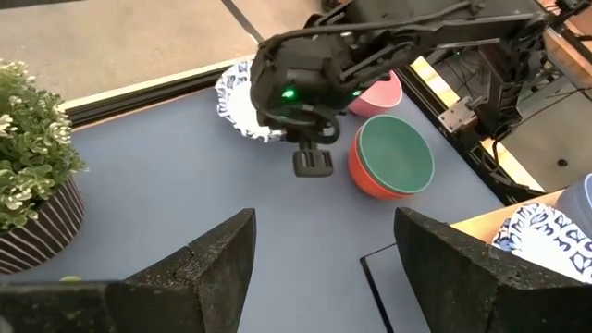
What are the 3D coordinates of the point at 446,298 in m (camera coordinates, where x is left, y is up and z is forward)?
(-0.037, -0.033, 0.075)

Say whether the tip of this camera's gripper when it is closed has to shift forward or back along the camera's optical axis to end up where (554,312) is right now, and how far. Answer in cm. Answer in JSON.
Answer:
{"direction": "back", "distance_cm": 6.2}

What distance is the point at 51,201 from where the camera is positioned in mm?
263

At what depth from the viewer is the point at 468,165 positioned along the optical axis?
0.725 m

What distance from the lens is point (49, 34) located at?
54.93 inches

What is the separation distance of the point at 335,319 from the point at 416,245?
1.280 feet

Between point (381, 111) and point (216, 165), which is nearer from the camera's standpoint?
point (216, 165)

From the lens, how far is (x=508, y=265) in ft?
0.209

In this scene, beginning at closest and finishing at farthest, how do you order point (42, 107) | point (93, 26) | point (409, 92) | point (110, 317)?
point (110, 317) → point (42, 107) → point (409, 92) → point (93, 26)

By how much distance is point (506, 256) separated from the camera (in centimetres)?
6.8

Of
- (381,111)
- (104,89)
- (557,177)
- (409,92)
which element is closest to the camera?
(381,111)

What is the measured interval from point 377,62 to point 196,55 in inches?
64.36

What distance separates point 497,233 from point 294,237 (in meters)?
0.270

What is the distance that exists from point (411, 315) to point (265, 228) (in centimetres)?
27.1

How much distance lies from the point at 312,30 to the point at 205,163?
0.887ft

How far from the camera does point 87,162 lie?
40.0 centimetres

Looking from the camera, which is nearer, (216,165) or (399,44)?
(399,44)

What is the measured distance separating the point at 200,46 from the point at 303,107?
5.418 feet

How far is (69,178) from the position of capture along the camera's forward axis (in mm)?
299

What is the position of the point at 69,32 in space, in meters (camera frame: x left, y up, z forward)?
(1.113, 0.665, 1.440)

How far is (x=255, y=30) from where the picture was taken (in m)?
1.980

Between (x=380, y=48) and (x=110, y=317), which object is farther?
(x=380, y=48)

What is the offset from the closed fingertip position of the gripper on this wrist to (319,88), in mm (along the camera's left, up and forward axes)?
(-10, 99, 184)

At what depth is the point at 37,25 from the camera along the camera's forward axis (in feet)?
4.578

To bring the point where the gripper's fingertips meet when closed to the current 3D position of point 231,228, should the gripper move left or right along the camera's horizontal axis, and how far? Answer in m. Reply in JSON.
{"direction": "left", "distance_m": 0.029}

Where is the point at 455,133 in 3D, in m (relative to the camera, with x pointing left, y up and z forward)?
(-0.389, 0.089, 0.739)

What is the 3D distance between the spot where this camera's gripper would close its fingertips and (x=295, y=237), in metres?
0.366
